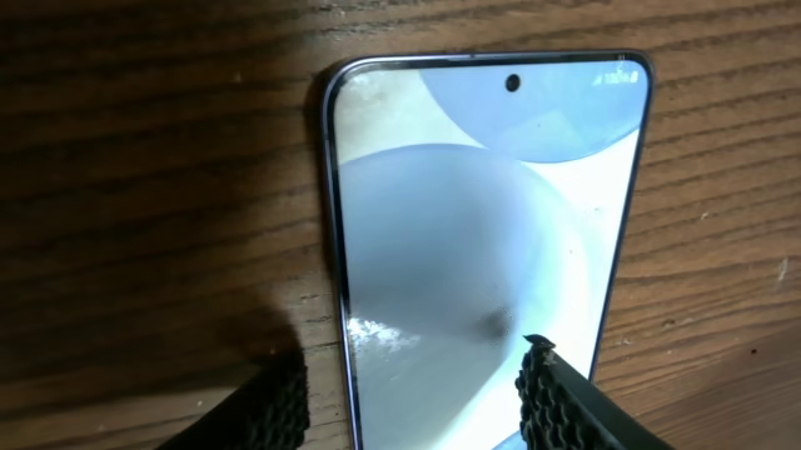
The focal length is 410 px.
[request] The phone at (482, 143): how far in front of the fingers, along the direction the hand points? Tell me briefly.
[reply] 0.5 inches along the approach axis.
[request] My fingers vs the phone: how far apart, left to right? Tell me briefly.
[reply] Approximately 0.7 inches to the right.
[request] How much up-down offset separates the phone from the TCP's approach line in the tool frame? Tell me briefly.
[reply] 2.0 inches up in the tool frame.
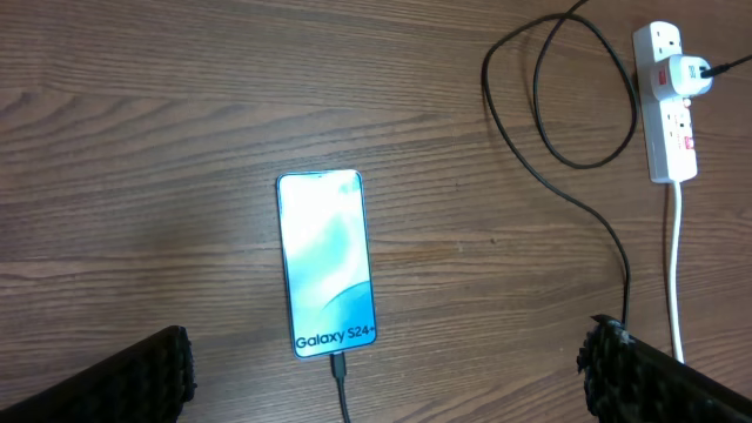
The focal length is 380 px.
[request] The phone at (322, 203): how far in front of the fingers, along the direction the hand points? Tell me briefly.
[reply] 9.3 inches along the approach axis.
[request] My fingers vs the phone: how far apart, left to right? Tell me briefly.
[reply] Approximately 1.9 inches to the left.
